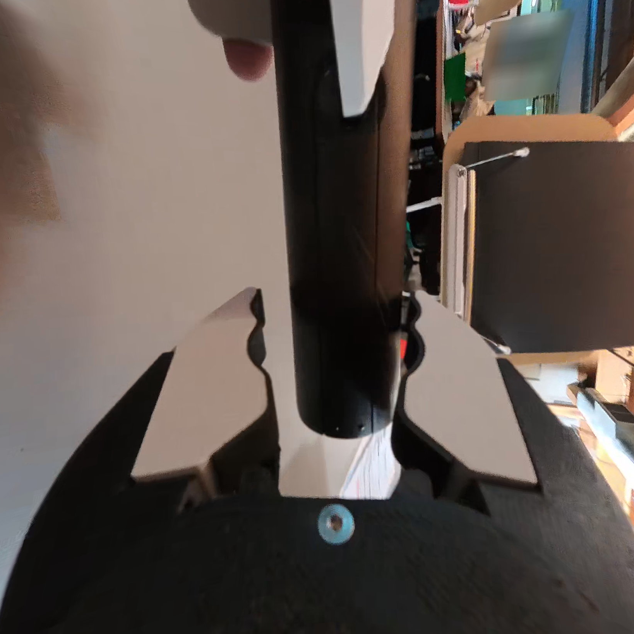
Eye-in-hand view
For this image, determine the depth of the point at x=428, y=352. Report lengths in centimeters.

9.1 centimeters from the camera.

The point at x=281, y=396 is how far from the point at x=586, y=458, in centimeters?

Looks like 24.6 centimeters.

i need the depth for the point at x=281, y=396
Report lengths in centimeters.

Depth: 28.9 centimeters.

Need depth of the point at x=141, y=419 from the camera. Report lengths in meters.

The depth is 0.075 meters.

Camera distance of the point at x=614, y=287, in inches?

Roughly 16.5 inches from the viewpoint.

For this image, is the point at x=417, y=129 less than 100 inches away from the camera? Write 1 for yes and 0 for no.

1

